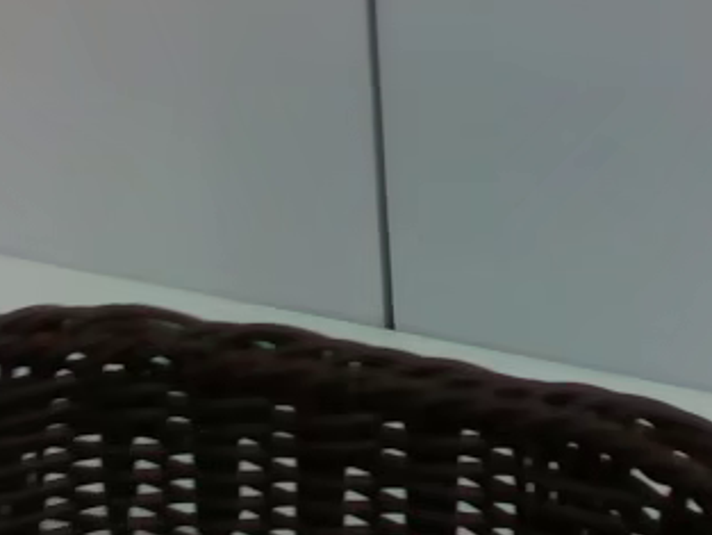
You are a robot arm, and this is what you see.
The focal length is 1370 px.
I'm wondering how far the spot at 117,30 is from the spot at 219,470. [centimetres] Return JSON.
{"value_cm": 22.5}
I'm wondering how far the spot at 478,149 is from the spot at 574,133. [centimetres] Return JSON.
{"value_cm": 3.8}
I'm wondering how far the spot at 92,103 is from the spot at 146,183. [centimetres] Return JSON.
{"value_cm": 4.1}
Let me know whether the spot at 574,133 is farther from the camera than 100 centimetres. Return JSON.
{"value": false}
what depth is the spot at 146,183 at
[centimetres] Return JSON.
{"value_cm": 58.8}
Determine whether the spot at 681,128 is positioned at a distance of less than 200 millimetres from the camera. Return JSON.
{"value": false}
